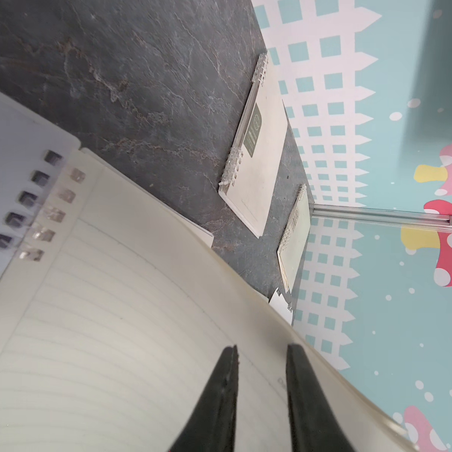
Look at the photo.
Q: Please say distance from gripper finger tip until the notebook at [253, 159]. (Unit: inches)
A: 11.1 inches
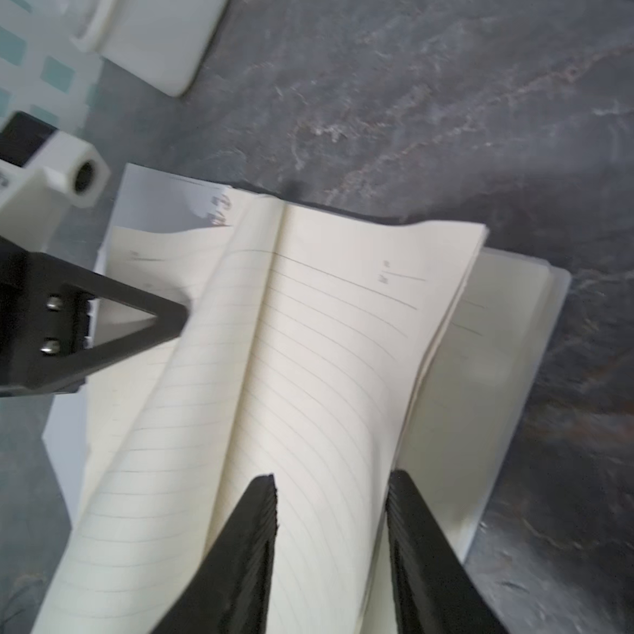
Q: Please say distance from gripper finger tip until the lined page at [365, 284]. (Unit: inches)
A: 3.4 inches
